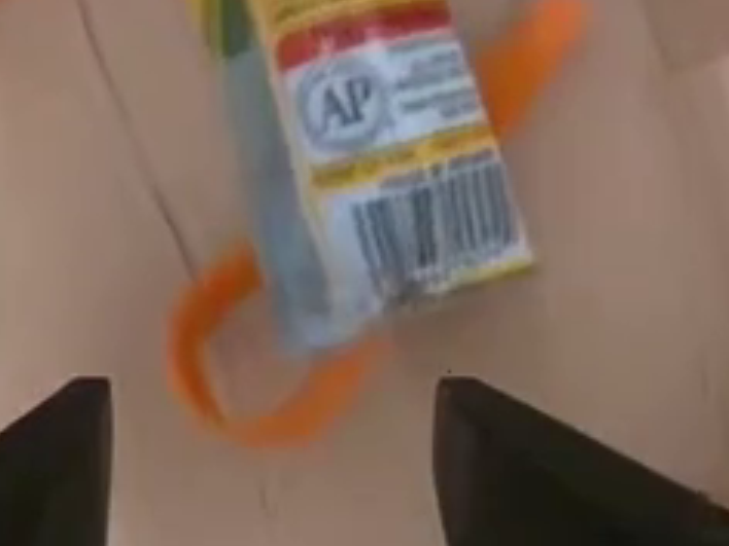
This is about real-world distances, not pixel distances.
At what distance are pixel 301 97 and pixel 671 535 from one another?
64 mm

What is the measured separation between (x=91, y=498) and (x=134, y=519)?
0.214 ft

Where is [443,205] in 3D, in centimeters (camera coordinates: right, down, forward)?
(0.9, -0.8, 12.1)

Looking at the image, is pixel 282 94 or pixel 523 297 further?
pixel 523 297

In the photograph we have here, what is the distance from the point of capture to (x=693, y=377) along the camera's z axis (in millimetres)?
146

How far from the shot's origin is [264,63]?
0.12 meters

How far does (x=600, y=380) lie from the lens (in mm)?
146

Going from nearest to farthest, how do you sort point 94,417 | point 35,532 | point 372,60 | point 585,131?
point 35,532, point 94,417, point 372,60, point 585,131

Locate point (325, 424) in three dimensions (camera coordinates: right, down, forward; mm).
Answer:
(-6, 22, 147)

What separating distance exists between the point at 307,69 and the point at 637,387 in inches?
2.59

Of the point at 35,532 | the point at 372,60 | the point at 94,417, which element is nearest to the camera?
the point at 35,532

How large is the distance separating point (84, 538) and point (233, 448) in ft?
0.21

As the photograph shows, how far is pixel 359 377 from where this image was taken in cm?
14.7

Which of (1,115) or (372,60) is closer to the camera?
(372,60)

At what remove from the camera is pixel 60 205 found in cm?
14.7

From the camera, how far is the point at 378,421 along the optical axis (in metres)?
0.15

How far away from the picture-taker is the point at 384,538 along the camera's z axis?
148mm

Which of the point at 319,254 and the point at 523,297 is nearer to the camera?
the point at 319,254

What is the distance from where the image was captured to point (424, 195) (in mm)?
120

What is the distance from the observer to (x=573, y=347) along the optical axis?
14.6cm

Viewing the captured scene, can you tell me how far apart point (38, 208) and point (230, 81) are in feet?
0.14

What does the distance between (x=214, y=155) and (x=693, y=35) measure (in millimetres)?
68

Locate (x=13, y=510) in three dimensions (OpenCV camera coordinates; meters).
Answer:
(-0.025, 0.017, 0.070)
